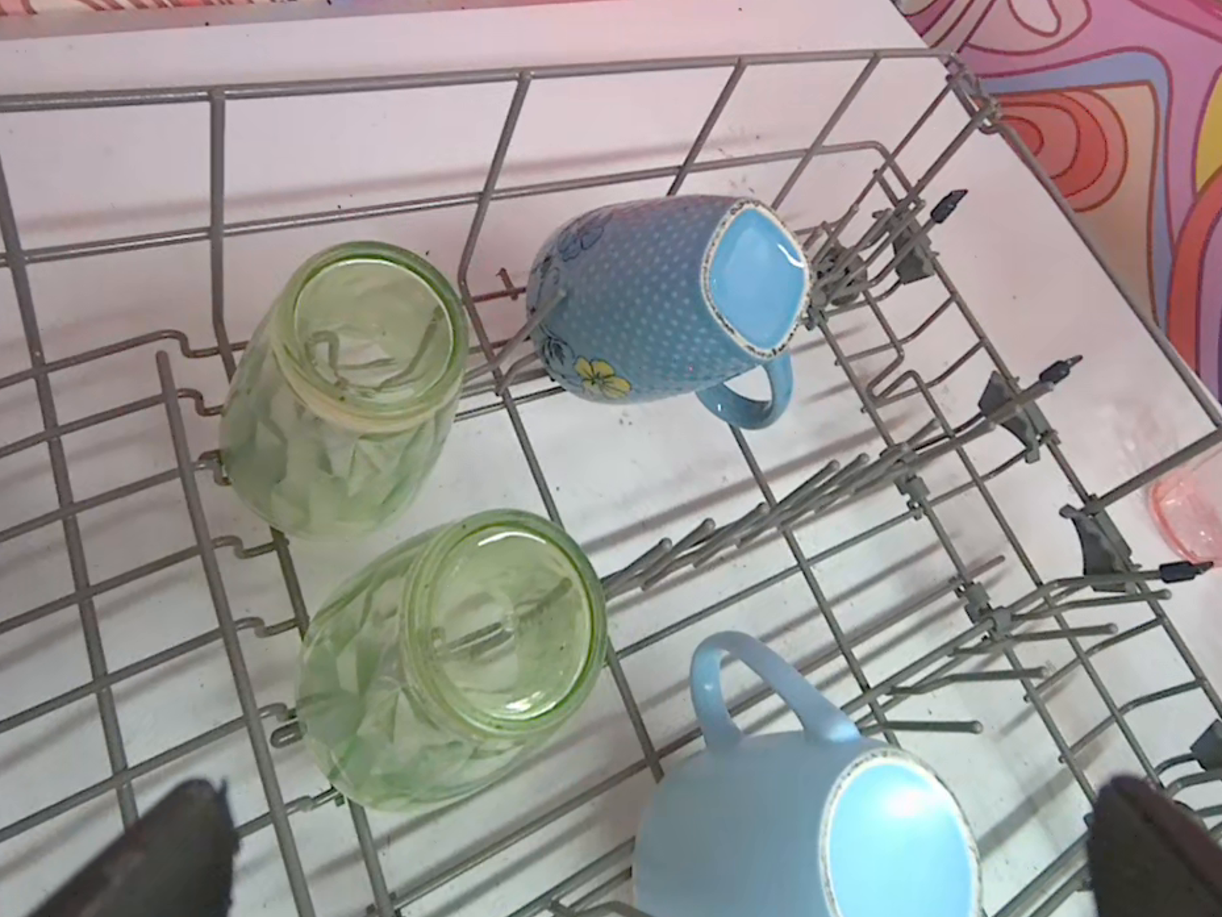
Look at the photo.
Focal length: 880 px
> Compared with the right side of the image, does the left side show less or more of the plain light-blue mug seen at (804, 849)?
less
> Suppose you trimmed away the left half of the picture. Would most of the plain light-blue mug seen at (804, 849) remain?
yes
